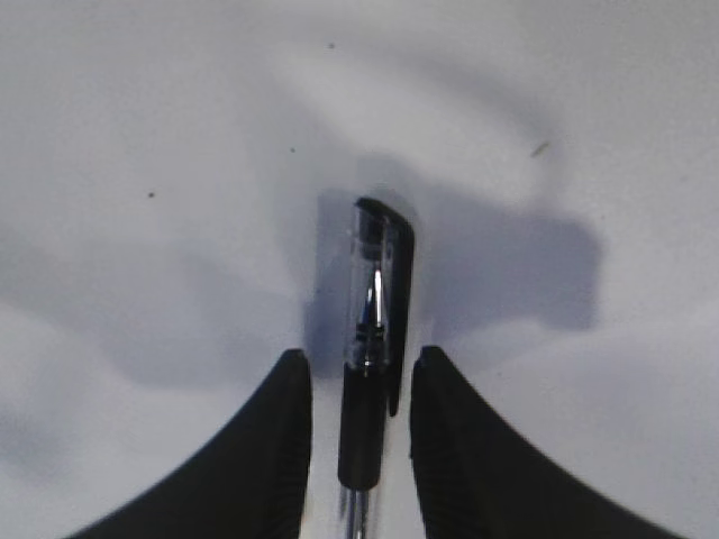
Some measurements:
Lining up the fingers on the pen seen at <383, 238> means moving them 0.006 metres to the right and 0.029 metres up.
